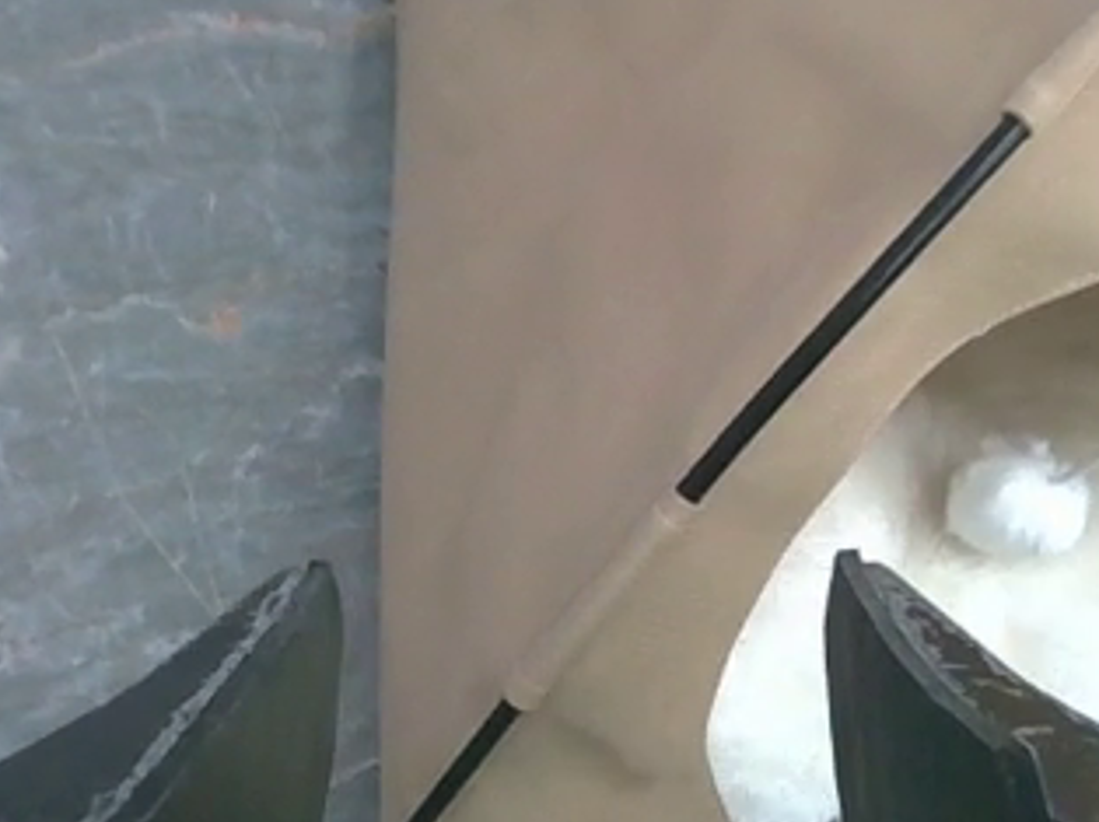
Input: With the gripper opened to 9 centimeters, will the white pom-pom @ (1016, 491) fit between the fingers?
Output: yes
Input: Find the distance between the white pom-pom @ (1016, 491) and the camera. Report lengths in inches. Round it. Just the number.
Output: 18
